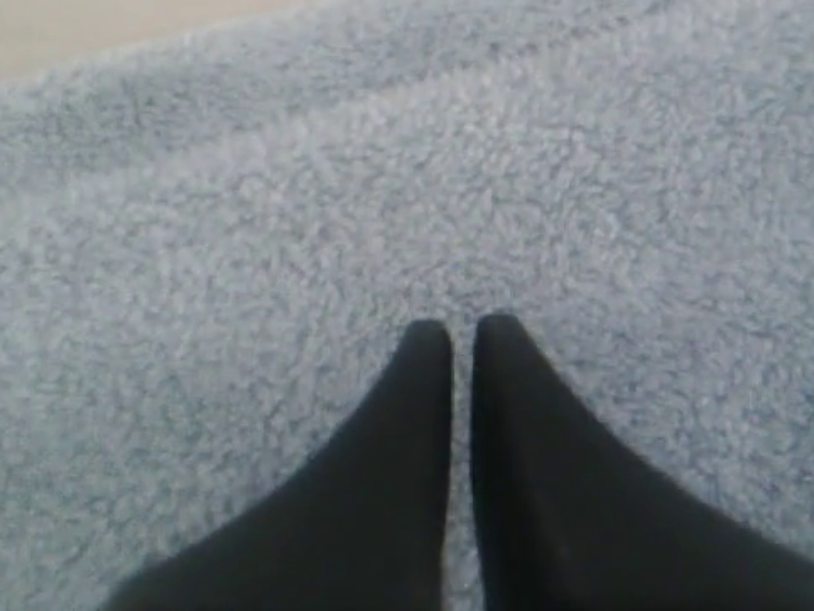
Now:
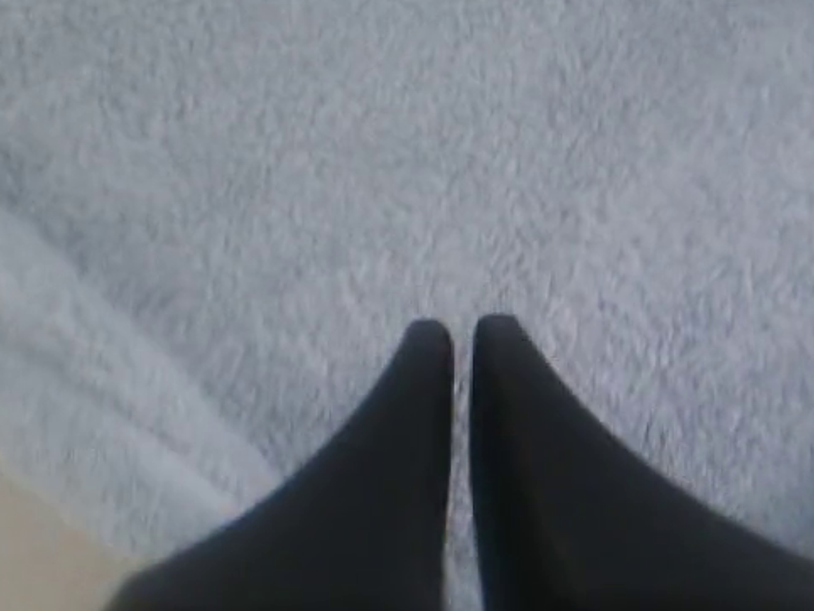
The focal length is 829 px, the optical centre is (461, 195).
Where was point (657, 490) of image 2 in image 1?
on the gripper
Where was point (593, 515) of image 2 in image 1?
on the gripper
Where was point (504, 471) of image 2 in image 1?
on the gripper
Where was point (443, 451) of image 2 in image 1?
on the gripper
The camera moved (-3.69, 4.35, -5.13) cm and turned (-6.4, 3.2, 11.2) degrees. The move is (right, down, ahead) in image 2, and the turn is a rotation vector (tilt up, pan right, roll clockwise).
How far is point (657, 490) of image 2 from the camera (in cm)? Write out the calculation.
Match in image 1: it moves with the camera, so can't triangulate
Depth ~ 7.3 cm
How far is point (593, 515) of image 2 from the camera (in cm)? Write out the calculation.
Match in image 1: it moves with the camera, so can't triangulate
Depth ~ 6.7 cm
